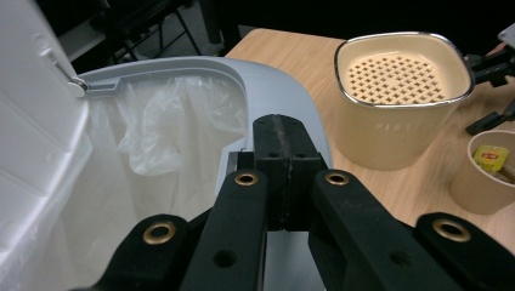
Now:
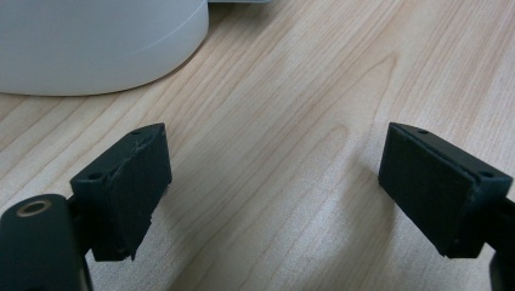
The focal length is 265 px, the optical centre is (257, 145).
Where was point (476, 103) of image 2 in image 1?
out of view
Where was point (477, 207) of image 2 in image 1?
on the gripper
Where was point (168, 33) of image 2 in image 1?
out of view
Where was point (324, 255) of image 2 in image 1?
out of view
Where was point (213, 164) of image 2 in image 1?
out of view
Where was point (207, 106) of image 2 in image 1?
out of view
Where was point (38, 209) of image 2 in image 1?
on the gripper
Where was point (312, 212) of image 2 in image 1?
out of view
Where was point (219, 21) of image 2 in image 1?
out of view
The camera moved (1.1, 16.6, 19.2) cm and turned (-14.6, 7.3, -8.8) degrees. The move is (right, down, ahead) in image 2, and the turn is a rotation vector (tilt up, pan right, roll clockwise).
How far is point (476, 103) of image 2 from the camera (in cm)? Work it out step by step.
Same point in image 1: out of view, so can't triangulate
Estimated depth ≈ 11.7 cm
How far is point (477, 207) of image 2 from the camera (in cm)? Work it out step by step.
Same point in image 1: it moves with the camera, so can't triangulate
Estimated depth ≈ 6.2 cm
